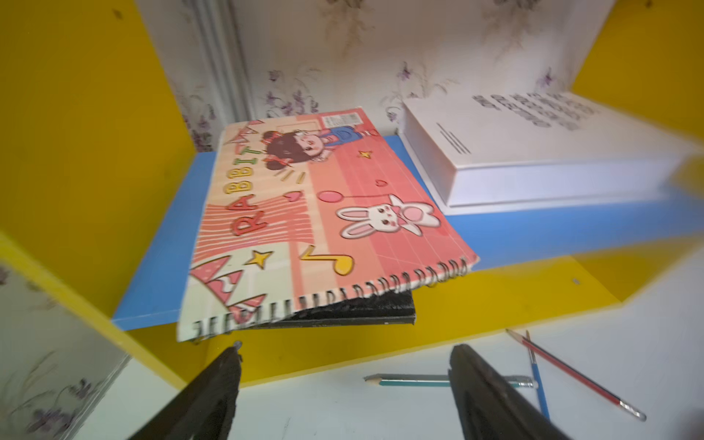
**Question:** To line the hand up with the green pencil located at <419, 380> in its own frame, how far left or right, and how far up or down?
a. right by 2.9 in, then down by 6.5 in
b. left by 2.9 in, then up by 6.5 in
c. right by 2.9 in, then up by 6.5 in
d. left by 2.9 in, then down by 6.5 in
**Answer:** a

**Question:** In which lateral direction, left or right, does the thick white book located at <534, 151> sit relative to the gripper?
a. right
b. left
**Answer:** a

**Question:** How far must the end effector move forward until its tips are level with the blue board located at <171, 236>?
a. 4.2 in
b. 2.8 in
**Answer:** a

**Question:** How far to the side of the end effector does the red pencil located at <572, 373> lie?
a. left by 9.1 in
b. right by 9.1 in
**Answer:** b

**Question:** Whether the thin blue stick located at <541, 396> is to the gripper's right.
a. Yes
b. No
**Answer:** a

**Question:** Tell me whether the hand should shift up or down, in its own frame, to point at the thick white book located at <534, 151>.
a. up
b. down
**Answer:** a

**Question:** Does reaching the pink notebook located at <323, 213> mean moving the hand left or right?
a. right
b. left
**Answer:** b

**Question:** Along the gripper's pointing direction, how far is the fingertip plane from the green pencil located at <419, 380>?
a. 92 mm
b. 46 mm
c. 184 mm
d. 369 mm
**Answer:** a

